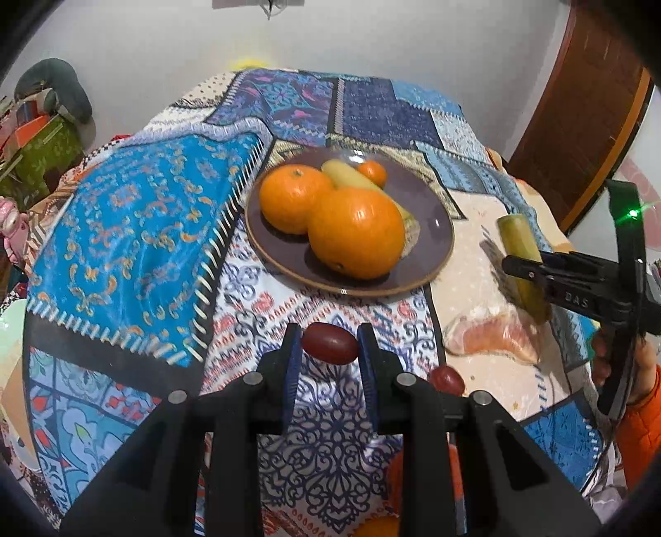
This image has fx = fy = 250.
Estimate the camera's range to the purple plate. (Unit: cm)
about 22.8 centimetres

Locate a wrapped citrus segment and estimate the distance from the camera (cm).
<492, 337>, 16.7 centimetres

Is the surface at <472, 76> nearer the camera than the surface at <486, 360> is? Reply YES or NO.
NO

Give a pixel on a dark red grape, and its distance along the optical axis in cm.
<329, 344>, 11.3 centimetres

